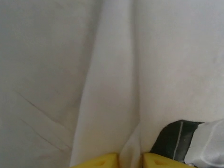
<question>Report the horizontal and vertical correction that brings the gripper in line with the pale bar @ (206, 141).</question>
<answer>3.8 cm to the right and 1.0 cm up should do it.</answer>
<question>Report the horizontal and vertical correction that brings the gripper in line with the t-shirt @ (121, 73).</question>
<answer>0.4 cm to the left and 4.4 cm up should do it.</answer>
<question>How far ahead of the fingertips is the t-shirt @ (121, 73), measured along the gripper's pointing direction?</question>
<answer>0.8 cm ahead.</answer>
